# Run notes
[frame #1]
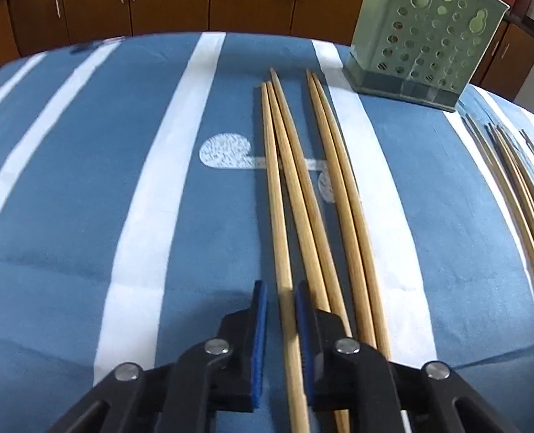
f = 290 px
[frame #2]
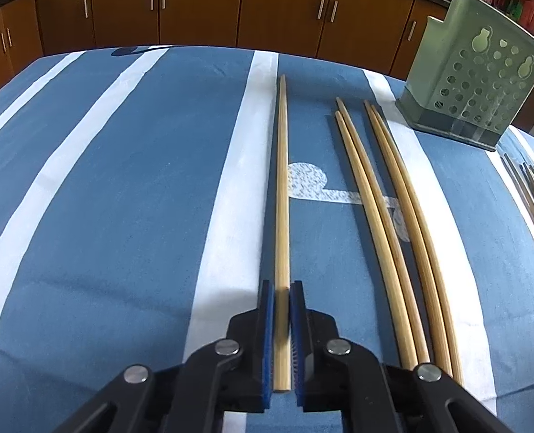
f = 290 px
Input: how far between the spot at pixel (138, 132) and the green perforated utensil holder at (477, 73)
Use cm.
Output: 28.3
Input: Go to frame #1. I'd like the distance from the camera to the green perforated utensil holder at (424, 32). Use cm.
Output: 18.8
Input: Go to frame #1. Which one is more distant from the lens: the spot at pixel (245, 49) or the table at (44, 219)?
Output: spot at pixel (245, 49)
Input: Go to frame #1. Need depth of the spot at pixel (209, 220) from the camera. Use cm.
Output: 14.8
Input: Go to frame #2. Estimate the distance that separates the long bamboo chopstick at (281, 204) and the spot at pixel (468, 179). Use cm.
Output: 17.4
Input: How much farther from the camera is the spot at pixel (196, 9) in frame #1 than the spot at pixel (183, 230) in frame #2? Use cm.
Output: 89.3
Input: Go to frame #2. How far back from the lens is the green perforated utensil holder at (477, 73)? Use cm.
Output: 18.6
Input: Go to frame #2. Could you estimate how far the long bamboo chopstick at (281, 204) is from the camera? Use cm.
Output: 15.7
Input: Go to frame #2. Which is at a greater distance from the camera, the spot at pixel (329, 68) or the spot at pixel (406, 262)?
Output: spot at pixel (329, 68)
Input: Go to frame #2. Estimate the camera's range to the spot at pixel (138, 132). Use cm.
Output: 18.9
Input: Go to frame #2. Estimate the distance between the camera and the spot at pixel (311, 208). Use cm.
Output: 16.4
